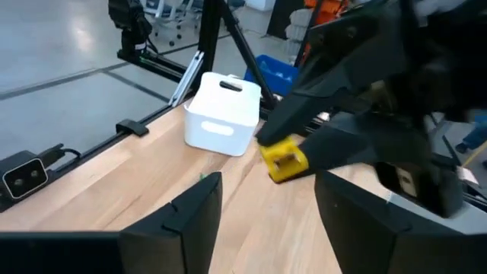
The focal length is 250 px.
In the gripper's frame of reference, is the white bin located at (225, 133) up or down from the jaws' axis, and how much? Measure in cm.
down by 9.4
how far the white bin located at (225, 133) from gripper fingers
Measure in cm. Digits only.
34.5
